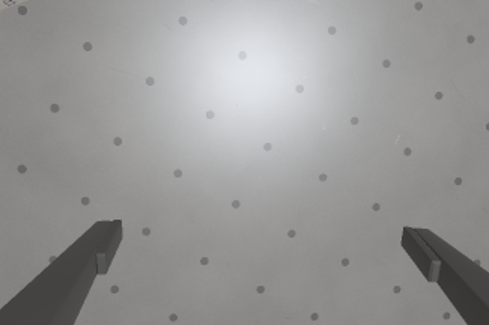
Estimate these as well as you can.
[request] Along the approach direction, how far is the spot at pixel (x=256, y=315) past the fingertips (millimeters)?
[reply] Still 82 millimeters.
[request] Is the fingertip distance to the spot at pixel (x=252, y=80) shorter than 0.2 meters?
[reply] yes
